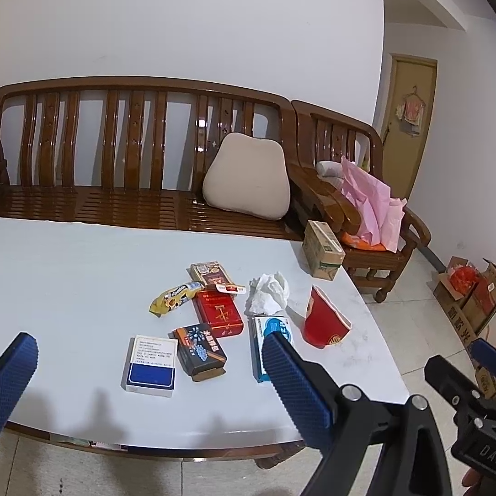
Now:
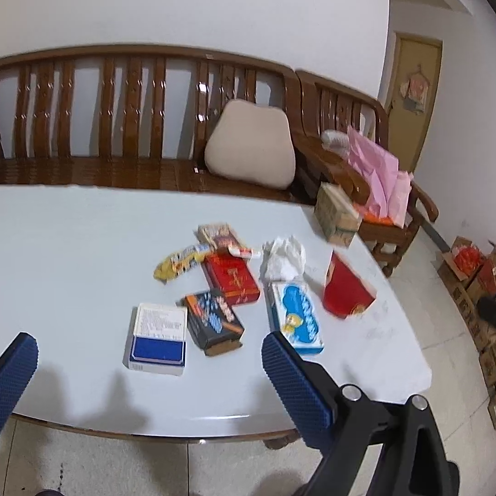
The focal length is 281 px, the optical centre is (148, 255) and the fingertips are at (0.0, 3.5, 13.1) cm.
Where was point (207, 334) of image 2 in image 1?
[194, 363]
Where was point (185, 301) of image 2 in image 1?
[176, 333]
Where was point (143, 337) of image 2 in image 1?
[138, 364]
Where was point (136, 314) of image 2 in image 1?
[133, 344]
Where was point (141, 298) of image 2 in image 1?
[137, 330]
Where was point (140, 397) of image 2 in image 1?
[134, 414]
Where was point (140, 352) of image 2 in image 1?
[135, 377]
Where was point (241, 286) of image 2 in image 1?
[227, 320]
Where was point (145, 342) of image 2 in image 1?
[140, 368]
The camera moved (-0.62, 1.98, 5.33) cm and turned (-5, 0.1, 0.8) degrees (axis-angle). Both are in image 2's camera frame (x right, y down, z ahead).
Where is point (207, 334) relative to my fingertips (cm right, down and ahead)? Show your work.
Match in image 1: (194, 363)
Lens distortion: small
With the camera's turn undone = (194, 363) rotated by (5, -0.1, -0.8) degrees = (193, 335)
Disparity in x = 193 - 207 = -14 px
Pixels from centre = 193 - 148 = 45 px
Depth = (focal length * move right - pixels from centre * move ahead) / disparity = (281 * (-0.62) - 45 * 5.33) / (-14) = (-174.22 - 239.85) / (-14) = -414.07 / (-14) = 29.6 cm
Right of the camera: about 6.5 cm
Down from the camera: about 8.7 cm
Offset = (right, down, depth) - fingertips = (6.5, 8.7, 29.6) - (0.0, 3.5, 13.1) = (6.5, 5.2, 16.5) cm
Is that point where the fingertips would close? no
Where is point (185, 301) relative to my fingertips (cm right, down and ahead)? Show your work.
Match in image 1: (176, 333)
Lens distortion: small
With the camera's turn undone = (176, 333) rotated by (5, -0.1, -0.8) degrees = (176, 307)
Disparity in x = 176 - 185 = -9 px, too small to triangulate
Depth by eye: about 35.1 cm
Right of the camera = (x - centre x) * depth / focal length = (185 - 148) * 35.1 / 281 = 4.6 cm
Down from the camera = (y - centre y) * depth / focal length = (301 - 255) * 35.1 / 281 = 5.7 cm
Offset = (right, down, depth) - fingertips = (4.6, 5.7, 35.1) - (0.0, 3.5, 13.1) = (4.6, 2.2, 22.0) cm
Is that point where the fingertips would close? no
